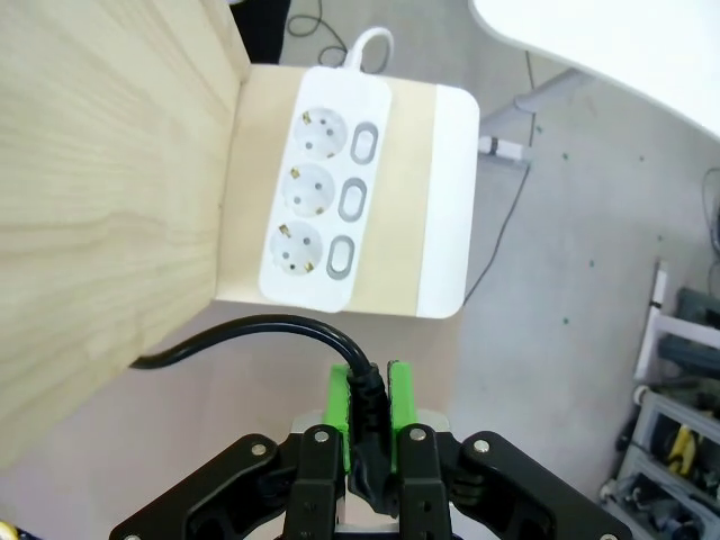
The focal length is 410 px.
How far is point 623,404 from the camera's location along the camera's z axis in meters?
1.486

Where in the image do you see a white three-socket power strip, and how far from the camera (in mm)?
(327, 203), 288 mm

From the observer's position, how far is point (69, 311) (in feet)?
0.349

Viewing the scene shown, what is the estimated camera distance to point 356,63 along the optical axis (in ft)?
0.951

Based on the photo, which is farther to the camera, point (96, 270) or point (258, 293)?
point (258, 293)

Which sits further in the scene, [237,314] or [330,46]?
[330,46]

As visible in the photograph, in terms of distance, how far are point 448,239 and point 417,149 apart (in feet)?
0.265

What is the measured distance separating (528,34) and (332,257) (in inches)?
14.30

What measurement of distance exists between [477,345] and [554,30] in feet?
3.739

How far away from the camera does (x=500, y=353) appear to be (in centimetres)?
139.6

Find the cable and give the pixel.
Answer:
[242,333]

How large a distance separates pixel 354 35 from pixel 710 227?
1.855 metres

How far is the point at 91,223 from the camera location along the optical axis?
0.385 feet

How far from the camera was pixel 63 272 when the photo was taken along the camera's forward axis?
10.2cm

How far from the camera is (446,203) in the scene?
1.108ft

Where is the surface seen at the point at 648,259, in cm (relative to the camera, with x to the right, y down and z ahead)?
(122.1, -8.2, 143.3)

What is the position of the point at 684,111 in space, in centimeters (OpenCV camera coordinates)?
(47.7, -24.6, 42.8)

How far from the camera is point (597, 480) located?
151.9 centimetres
